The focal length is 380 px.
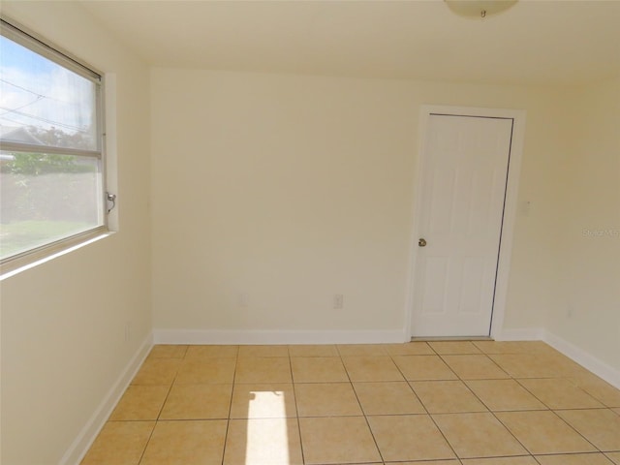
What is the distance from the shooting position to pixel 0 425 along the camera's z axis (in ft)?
4.51

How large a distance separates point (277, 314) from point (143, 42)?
2.24m

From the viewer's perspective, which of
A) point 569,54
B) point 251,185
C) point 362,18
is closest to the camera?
point 362,18

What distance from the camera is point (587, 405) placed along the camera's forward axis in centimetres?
261

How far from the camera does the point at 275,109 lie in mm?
3051

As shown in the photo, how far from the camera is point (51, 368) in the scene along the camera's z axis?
5.60 ft

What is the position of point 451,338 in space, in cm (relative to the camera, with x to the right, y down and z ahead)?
(131, 98, 354)

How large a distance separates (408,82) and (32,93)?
255 centimetres

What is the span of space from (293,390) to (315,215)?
1.37 metres

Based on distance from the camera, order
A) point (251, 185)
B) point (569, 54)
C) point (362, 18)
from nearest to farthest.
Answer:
point (362, 18) < point (569, 54) < point (251, 185)

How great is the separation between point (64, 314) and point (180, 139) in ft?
5.49

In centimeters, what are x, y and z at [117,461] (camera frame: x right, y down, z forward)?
(-98, 116, 195)

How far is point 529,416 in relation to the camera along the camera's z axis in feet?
8.09

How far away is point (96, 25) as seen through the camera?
2039 millimetres

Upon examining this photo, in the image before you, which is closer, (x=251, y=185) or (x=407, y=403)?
(x=407, y=403)

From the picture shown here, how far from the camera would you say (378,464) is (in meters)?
2.01

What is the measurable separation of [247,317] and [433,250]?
5.69 ft

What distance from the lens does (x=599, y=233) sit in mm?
3049

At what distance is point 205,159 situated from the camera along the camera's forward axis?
3064mm

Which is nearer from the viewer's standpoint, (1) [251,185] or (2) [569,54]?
(2) [569,54]

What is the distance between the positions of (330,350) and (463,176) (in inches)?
74.1

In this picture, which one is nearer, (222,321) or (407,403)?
(407,403)

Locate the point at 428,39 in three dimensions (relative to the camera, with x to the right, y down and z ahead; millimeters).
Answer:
(673, -1095, 2172)
